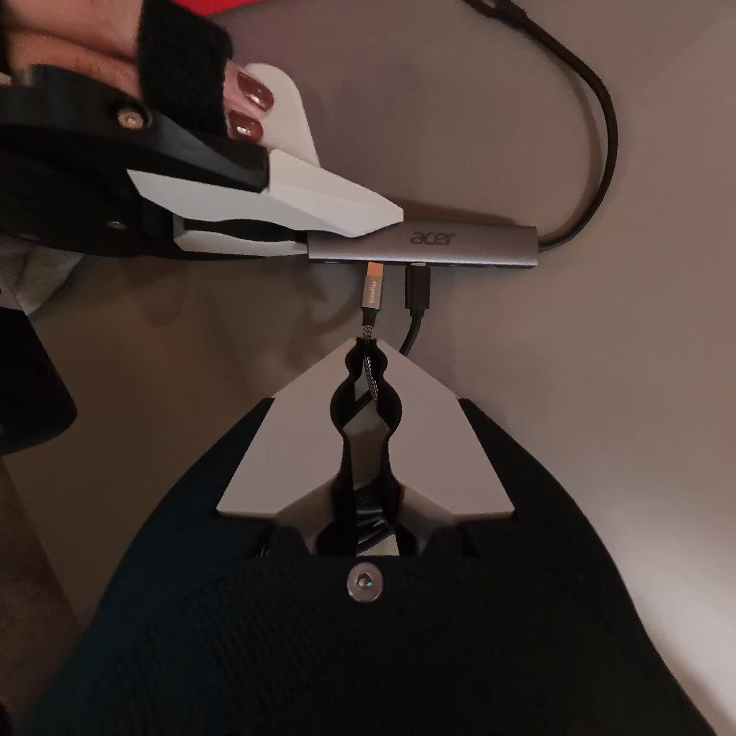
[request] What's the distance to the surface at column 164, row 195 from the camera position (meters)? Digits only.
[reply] 0.105
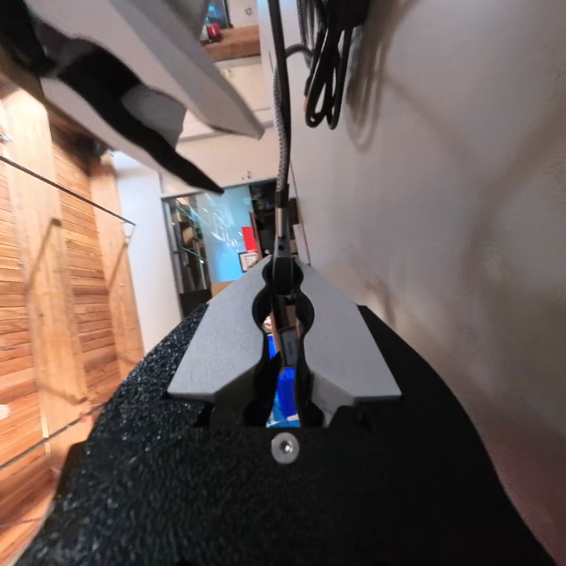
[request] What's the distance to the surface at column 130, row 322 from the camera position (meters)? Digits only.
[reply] 3.759
